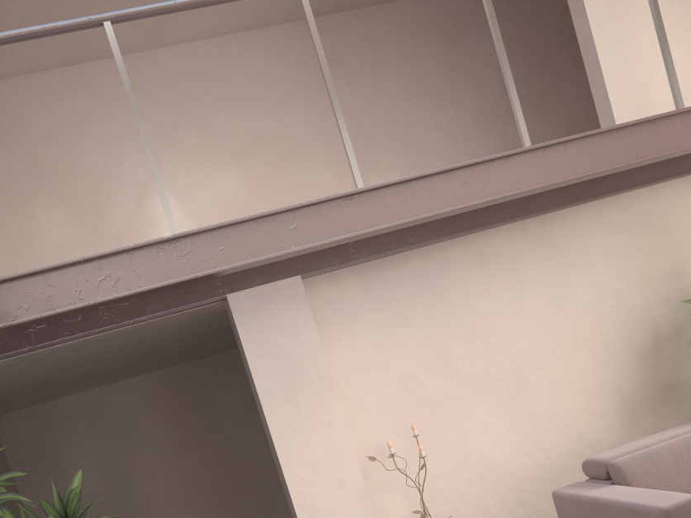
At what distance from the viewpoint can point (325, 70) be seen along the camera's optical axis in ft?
12.4

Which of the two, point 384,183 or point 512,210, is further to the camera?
point 512,210

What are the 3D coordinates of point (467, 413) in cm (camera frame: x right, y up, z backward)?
(70, -87, -425)

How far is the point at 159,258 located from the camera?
347 centimetres

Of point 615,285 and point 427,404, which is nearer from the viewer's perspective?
point 427,404

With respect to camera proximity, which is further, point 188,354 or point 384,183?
point 188,354

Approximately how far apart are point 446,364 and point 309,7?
6.18 ft

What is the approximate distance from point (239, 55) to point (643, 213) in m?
3.37

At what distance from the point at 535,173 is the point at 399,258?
914mm

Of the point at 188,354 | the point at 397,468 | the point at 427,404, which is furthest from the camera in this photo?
the point at 188,354

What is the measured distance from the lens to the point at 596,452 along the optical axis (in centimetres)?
433

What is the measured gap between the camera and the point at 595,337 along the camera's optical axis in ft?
14.7

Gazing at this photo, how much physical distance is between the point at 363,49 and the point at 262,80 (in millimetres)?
862

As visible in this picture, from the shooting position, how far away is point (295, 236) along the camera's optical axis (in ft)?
11.8

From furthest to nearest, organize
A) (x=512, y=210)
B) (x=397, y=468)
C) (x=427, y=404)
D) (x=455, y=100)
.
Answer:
(x=455, y=100)
(x=512, y=210)
(x=427, y=404)
(x=397, y=468)

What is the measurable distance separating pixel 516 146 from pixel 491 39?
2.90 ft

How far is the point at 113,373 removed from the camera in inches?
225

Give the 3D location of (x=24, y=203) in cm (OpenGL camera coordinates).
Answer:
(-233, 36, -594)

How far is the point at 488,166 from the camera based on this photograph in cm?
382

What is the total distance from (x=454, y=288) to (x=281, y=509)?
9.65ft

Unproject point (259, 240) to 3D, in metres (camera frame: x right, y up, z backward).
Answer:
(-0.38, 0.07, -3.56)

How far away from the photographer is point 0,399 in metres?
5.26

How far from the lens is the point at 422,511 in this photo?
157 inches
